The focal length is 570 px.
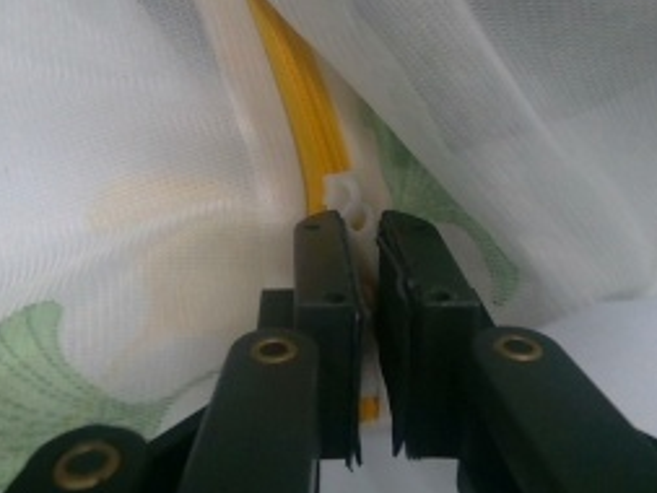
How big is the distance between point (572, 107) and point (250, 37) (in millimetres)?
73

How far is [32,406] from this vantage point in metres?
0.112

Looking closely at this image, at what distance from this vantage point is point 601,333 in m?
0.143

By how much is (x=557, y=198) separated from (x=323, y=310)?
0.069 meters

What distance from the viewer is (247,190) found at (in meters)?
0.125

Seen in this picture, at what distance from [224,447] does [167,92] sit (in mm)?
90

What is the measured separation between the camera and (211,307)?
0.126 meters

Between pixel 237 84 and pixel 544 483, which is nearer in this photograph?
pixel 544 483

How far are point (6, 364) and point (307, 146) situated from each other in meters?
0.076

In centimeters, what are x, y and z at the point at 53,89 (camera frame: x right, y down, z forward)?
(-6.1, -3.5, 12.2)

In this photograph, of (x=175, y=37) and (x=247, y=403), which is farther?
(x=175, y=37)

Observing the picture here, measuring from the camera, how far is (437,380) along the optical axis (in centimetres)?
7.8

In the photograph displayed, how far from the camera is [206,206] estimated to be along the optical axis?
0.411 feet

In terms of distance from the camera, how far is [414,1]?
10.3 centimetres

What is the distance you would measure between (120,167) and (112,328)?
35mm

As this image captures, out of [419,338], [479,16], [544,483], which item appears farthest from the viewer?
[479,16]

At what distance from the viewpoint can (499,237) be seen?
0.413 feet

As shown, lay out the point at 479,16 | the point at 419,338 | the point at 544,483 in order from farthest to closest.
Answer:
the point at 479,16 → the point at 419,338 → the point at 544,483

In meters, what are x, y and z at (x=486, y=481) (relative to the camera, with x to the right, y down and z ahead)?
(0.019, 0.028, 0.070)

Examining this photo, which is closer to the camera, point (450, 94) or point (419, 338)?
point (419, 338)

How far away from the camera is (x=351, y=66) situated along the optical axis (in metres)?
0.118

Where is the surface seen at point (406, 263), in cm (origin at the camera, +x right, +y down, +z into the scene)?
(1.2, 0.2, 8.7)

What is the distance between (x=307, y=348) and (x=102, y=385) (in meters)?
0.066
